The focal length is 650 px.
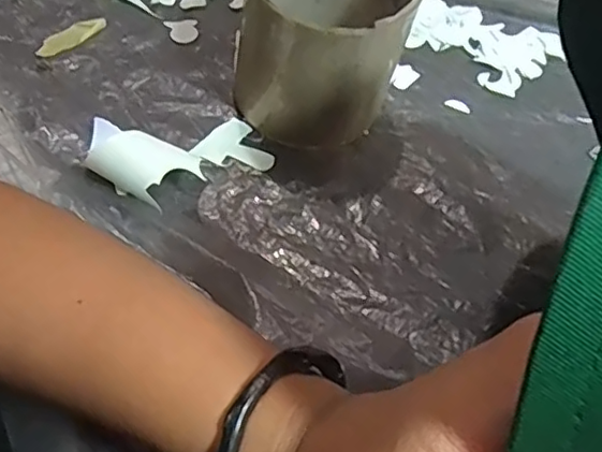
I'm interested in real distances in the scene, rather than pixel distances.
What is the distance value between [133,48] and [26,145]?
0.337ft

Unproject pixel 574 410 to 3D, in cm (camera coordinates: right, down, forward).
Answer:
(5.3, 3.6, 13.6)

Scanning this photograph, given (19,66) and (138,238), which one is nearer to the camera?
(138,238)

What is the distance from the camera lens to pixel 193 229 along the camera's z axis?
330 mm

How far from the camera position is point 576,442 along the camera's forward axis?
13.9cm

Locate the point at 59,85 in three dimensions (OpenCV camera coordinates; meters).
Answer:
(-0.144, -0.084, 0.370)

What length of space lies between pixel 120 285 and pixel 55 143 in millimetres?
152

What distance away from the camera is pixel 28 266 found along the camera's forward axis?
227 millimetres

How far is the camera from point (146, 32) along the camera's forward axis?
409 mm

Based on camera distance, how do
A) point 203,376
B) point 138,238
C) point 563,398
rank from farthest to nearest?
1. point 138,238
2. point 203,376
3. point 563,398

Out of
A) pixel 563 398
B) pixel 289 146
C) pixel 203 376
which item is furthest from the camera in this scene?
pixel 289 146

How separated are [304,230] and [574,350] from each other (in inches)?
8.51

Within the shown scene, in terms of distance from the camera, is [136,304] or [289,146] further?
[289,146]

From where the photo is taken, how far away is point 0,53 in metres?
0.382

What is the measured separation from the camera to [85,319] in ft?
0.711

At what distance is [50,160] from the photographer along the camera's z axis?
0.335 m

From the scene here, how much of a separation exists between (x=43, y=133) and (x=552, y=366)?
0.964 ft

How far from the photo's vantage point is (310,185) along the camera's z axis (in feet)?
1.168

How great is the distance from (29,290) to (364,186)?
195 millimetres

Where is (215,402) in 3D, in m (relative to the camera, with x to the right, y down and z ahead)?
(-0.027, 0.055, 0.202)

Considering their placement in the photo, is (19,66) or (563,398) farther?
(19,66)

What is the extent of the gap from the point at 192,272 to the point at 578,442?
0.691ft

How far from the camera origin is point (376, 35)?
0.312 metres
